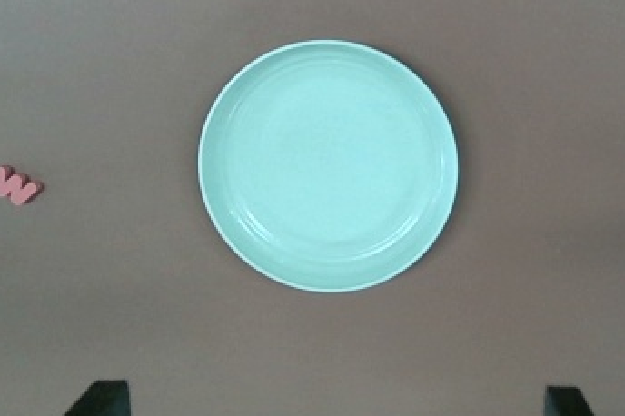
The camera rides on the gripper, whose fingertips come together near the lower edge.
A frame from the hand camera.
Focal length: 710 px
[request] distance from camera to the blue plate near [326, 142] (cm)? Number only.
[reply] 55.4
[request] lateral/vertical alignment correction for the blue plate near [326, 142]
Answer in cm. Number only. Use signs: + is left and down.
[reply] (+3.5, -1.7)
